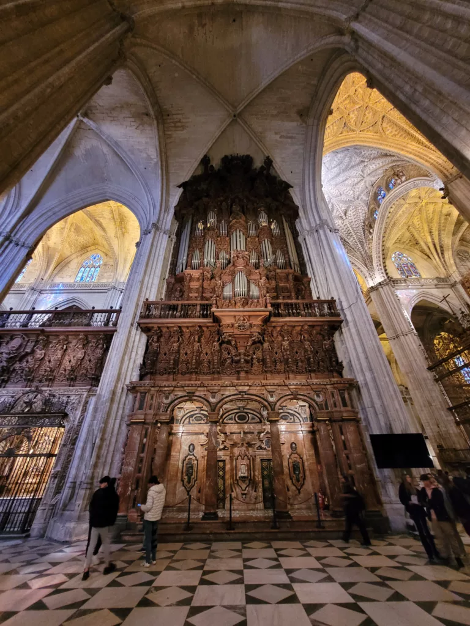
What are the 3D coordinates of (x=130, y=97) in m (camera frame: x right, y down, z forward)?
(-4.60, -9.46, 11.34)

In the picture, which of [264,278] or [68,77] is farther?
[264,278]

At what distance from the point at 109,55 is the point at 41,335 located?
7896mm

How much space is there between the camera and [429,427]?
1085cm

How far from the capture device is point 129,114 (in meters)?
11.7

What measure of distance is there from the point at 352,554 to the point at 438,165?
1421cm

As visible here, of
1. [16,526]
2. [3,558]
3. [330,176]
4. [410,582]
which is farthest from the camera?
[330,176]

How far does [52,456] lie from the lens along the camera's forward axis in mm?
6930

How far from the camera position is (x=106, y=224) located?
16.5 metres

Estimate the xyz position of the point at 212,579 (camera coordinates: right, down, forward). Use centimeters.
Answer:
(-27, 319, 308)

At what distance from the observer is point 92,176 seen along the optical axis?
12320 mm

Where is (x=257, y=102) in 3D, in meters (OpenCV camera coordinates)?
(1.07, -10.11, 12.40)

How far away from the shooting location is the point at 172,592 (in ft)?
9.16

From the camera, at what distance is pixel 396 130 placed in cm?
1283

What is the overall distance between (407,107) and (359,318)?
481 centimetres

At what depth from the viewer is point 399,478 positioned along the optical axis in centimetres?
557

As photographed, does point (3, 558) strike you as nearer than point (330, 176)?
Yes

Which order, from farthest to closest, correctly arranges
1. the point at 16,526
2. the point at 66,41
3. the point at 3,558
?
the point at 16,526 → the point at 66,41 → the point at 3,558

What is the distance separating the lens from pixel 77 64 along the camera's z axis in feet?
17.4

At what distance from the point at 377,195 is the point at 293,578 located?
62.7ft

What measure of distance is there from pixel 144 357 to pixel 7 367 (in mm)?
4085

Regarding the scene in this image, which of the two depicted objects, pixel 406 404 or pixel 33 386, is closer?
pixel 33 386

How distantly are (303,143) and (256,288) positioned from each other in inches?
348
